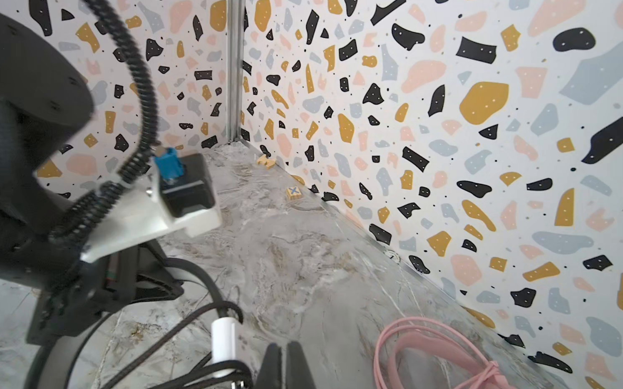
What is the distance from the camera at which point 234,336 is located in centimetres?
18.4

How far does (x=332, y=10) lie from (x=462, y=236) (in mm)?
475

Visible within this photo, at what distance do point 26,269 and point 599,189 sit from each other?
2.033 ft

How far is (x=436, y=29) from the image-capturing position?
18.27 inches

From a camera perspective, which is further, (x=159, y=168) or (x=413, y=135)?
(x=413, y=135)

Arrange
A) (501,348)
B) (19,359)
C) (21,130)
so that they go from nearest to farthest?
(21,130), (19,359), (501,348)

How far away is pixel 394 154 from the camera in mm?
585

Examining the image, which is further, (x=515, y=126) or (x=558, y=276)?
(x=558, y=276)

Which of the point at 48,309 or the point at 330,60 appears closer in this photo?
the point at 48,309

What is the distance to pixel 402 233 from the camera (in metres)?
0.639

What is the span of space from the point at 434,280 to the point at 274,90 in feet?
1.858

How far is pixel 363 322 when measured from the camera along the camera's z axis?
0.506m

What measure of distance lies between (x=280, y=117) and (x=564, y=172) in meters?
0.562

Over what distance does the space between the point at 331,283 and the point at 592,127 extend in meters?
0.431

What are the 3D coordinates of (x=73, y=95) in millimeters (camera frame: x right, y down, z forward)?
(-124, -48, 134)

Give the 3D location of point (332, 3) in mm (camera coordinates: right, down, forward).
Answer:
(37, -344, 548)

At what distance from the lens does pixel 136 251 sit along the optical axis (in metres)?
0.196

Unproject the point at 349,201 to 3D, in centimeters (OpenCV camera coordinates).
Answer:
(8.9, 1.6, 70.0)

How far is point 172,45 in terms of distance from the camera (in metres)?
0.626

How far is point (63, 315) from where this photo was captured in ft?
0.524

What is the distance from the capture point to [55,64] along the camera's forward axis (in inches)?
5.23

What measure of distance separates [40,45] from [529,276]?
661mm

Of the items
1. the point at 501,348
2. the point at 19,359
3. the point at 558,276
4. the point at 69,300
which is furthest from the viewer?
the point at 501,348
